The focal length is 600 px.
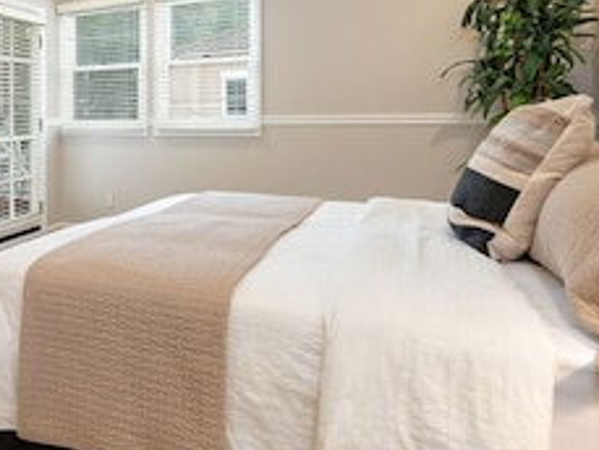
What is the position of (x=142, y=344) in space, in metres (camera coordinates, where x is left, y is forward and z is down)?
(0.40, 1.51, 0.30)

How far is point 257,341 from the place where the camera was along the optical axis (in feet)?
4.77

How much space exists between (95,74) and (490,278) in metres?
4.18

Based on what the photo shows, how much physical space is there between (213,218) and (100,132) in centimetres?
308

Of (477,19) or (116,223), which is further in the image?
(477,19)

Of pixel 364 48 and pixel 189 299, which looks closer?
pixel 189 299

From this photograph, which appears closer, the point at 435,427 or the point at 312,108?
the point at 435,427

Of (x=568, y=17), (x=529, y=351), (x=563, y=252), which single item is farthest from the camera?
(x=568, y=17)

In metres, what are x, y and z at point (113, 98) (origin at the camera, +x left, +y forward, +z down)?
(1.61, 5.02, -1.11)

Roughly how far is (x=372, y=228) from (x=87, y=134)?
11.5ft

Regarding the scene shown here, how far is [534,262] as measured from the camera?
79.2 inches

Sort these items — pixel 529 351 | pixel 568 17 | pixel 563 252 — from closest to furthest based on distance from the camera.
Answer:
pixel 529 351 < pixel 563 252 < pixel 568 17

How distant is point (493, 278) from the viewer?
5.86ft

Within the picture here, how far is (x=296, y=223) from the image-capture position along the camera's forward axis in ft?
8.05

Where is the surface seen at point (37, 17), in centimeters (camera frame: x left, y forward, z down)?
(219, 465, -178)

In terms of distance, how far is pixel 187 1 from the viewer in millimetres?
4720

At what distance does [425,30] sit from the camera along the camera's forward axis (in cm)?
443

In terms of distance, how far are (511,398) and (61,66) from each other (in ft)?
15.6

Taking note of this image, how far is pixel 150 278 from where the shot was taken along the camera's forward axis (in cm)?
156

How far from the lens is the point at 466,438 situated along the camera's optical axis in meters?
1.37

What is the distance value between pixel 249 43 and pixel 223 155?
2.95 ft

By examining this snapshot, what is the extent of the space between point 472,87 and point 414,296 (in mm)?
3086

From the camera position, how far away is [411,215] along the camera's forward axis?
2.74 metres
